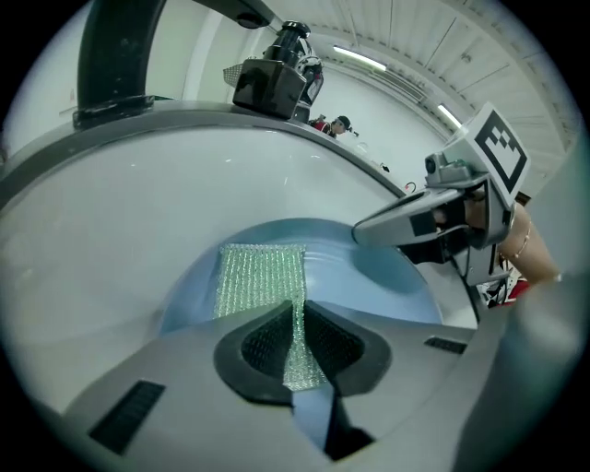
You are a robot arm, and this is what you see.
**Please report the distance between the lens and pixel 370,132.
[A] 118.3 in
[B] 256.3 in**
[A] 118.3 in

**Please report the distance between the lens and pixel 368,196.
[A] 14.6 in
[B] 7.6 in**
[B] 7.6 in

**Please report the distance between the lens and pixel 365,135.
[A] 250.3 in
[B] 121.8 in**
[B] 121.8 in

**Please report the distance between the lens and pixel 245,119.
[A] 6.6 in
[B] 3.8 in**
[B] 3.8 in

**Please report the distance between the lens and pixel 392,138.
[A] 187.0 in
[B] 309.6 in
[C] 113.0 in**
[C] 113.0 in

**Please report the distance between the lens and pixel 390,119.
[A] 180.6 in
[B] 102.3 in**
[B] 102.3 in

